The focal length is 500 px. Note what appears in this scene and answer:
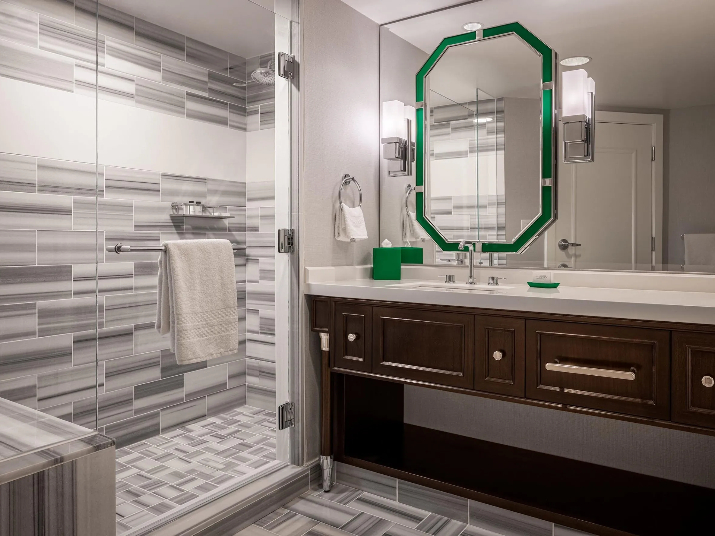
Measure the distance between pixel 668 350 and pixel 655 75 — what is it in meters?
1.18

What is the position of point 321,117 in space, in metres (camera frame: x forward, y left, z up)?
(2.31, 0.17, 0.69)

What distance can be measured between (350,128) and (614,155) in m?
1.20

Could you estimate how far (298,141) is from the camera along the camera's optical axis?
2227 millimetres

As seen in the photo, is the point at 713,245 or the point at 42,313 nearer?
the point at 42,313

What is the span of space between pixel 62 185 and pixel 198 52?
2.58ft

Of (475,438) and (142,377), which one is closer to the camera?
(142,377)

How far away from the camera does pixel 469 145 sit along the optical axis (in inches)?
97.4

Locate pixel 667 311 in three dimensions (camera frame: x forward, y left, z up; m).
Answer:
(1.44, -0.89, -0.13)

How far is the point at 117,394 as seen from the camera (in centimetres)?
186

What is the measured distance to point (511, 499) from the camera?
72.1 inches

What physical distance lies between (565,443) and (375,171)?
160 cm

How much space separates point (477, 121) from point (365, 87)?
0.60 metres

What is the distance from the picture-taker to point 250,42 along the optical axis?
212 centimetres

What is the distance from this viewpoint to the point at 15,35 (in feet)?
4.54

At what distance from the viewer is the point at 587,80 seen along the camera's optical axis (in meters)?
2.09

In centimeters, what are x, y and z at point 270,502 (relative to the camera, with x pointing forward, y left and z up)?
(209, 36, -97)

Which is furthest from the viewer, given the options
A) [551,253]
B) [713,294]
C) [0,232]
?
[551,253]

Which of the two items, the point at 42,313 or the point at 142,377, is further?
the point at 142,377

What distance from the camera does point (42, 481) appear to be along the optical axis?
0.82m

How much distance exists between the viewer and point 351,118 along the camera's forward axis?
2495mm

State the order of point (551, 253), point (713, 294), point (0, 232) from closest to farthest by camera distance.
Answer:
point (0, 232) < point (713, 294) < point (551, 253)

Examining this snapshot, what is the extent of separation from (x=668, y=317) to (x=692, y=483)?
3.11 ft
